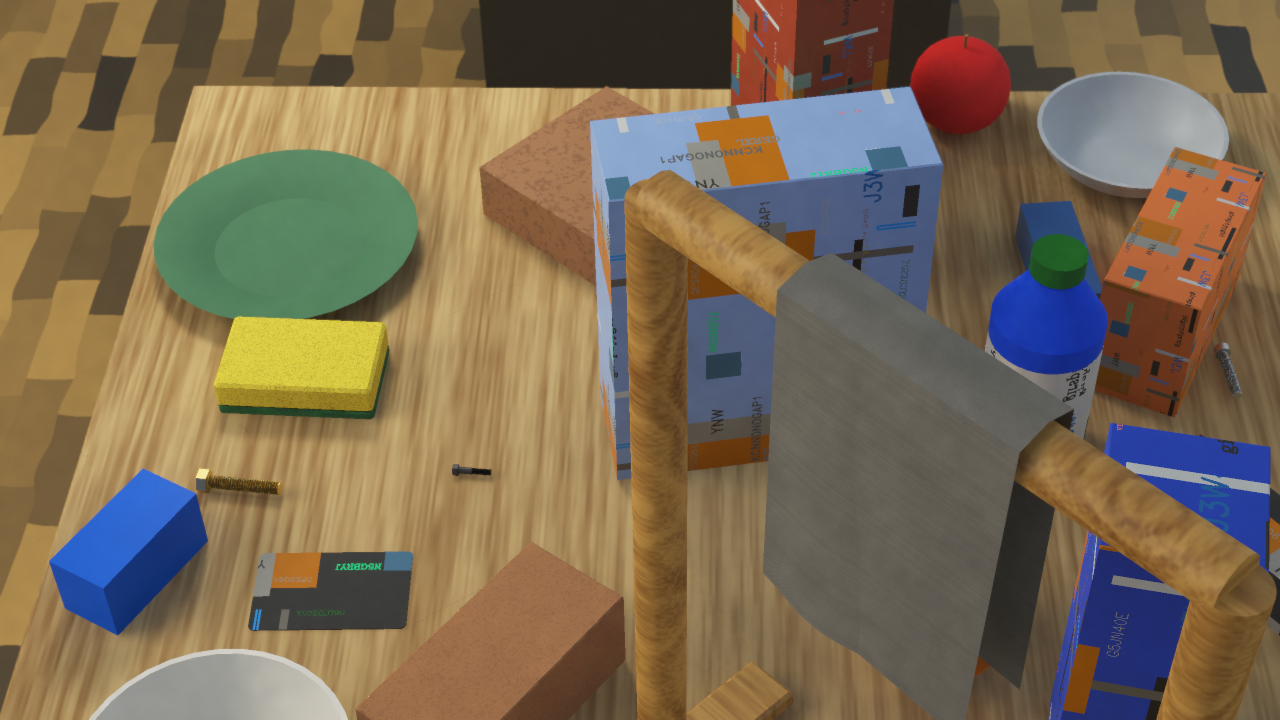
The block at 129,551 appears at a camera distance of 1.08 m.
Relative to the camera, the bolt at 234,483 sits at a depth of 1.16 m.
Out of the spot at 72,65 and the spot at 1062,527, the one further from the camera is the spot at 72,65.
Taking depth into account, the bolt at 234,483 and the box at 1175,278 are 0.55 m apart.
The straight-line distance between the spot at 486,198 and the spot at 132,545 is 0.36 m.
Depth-wise, of the spot at 626,218 and the spot at 132,545, the nearer is the spot at 626,218.
